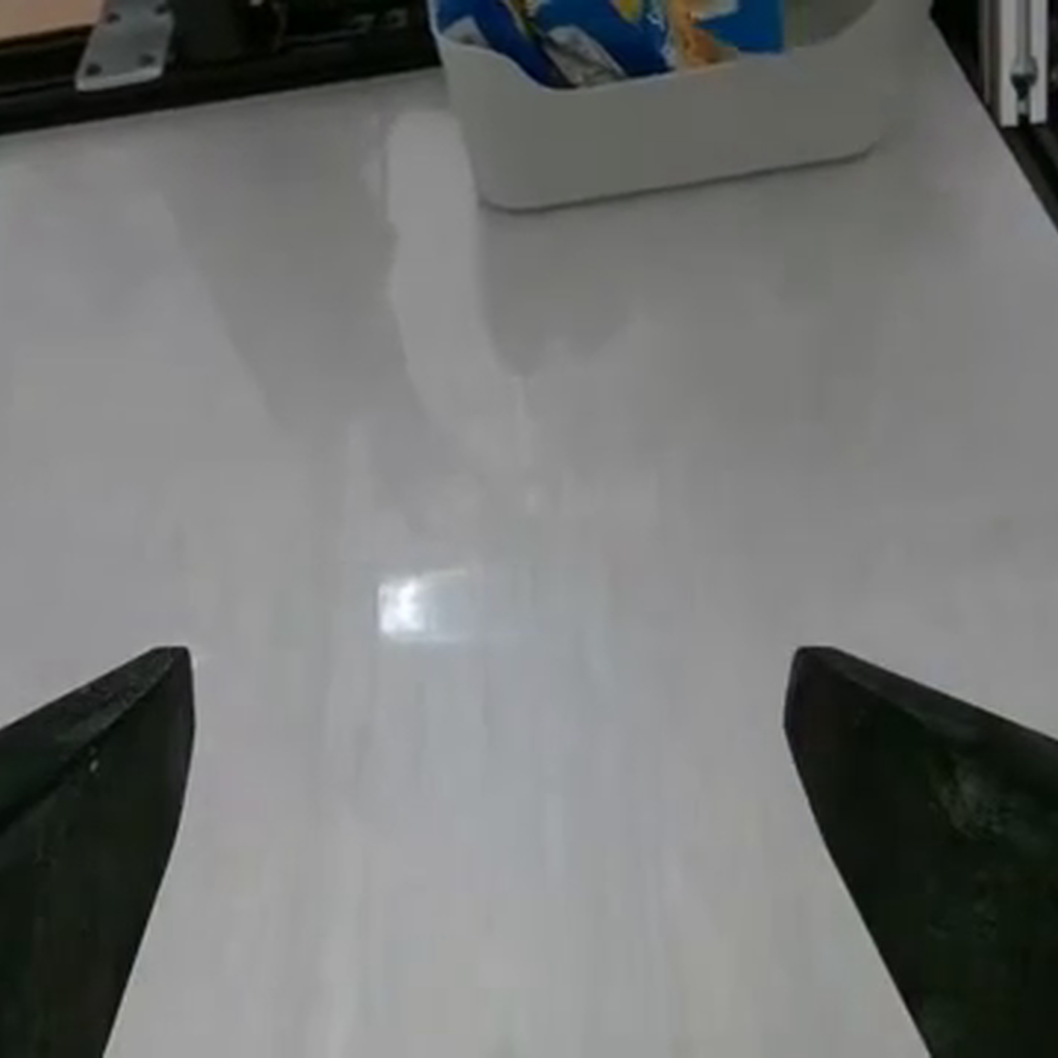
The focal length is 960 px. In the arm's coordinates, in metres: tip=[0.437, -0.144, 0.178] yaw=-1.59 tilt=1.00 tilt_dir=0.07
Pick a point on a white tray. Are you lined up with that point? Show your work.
White tray: at (765, 113)
Spot straight below the gripper: (548, 1008)
Gap right in the image ≈ 0.112 m
Gap up in the image ≈ 0.312 m
Image right, in the arm's axes = (cos(yaw), sin(yaw)) = (cos(-1.59), sin(-1.59)) = (-0.019, -1.000)
Image up, in the arm's axes = (-sin(yaw), cos(yaw)) = (1.000, -0.019)
Move = gap right · image right + gap up · image up = 0.112 · (-0.019, -1.000) + 0.312 · (1.000, -0.019) = (0.310, -0.118) m
Target = tip + move = (0.437, -0.144) + (0.310, -0.118) = (0.747, -0.262) m
Distance to move = √(0.310² + (-0.118)²) = 0.332 m
Lined up (within 0.02 m)? 0.332 ≥ 0.02, so no
